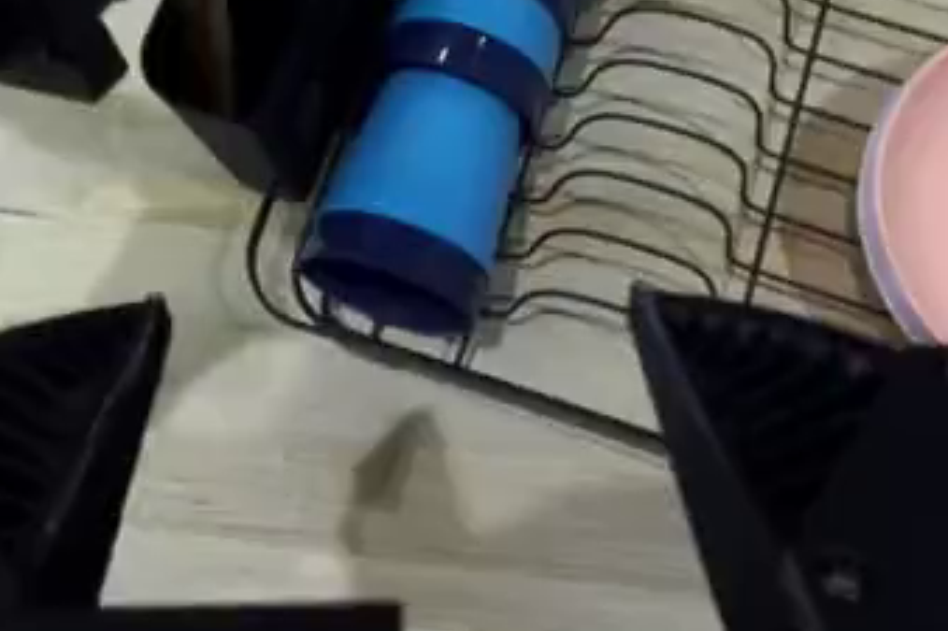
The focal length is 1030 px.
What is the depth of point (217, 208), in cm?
49.2
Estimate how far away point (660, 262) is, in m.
0.466
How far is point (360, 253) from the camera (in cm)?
38.2
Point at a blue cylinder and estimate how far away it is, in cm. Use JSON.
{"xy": [402, 245], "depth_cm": 38.1}
